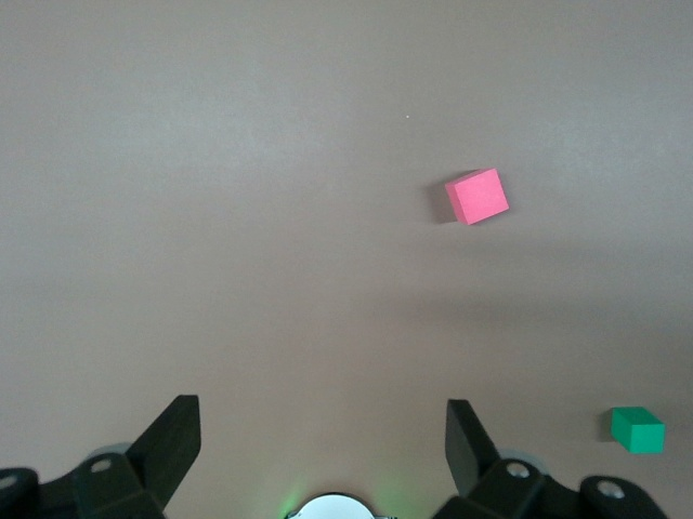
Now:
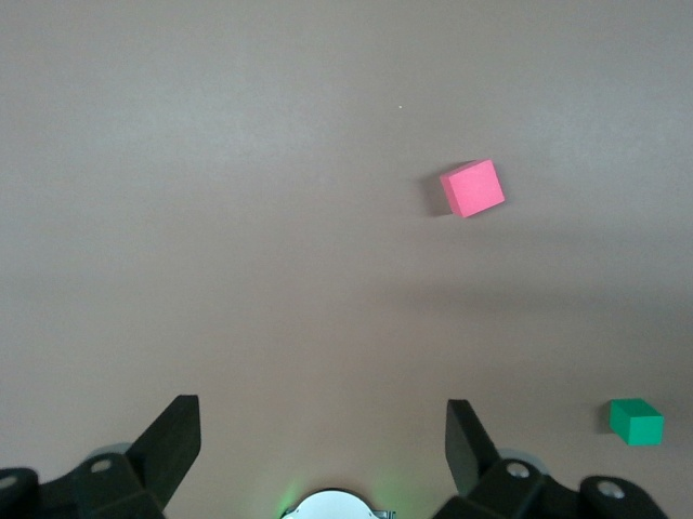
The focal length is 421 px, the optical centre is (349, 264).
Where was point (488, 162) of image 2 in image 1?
[493, 171]
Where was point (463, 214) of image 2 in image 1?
[468, 222]
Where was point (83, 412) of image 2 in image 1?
[89, 412]
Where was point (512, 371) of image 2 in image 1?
[515, 377]
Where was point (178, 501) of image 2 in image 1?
[179, 502]
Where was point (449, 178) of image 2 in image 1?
[455, 186]
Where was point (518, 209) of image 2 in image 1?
[521, 217]
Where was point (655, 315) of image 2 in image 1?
[656, 324]
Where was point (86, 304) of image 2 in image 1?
[95, 304]
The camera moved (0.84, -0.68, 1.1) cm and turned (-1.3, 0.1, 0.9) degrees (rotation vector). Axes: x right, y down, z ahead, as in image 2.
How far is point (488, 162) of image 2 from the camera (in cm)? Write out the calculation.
In image 1: (493, 171)
Lens distortion: small
Corrected for the turn = (493, 171) rotated by (1.3, -0.1, -0.9) degrees = (491, 159)
Parallax in x = 491 - 488 = 3 px, too small to triangulate
Depth by eye ~ 55.1 cm
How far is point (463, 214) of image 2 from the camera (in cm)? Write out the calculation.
In image 1: (468, 222)
Lens distortion: small
Corrected for the turn = (468, 222) rotated by (1.3, -0.1, -0.9) degrees = (467, 210)
Parallax in x = 467 - 463 = 4 px, too small to triangulate
Depth by eye ~ 56.7 cm
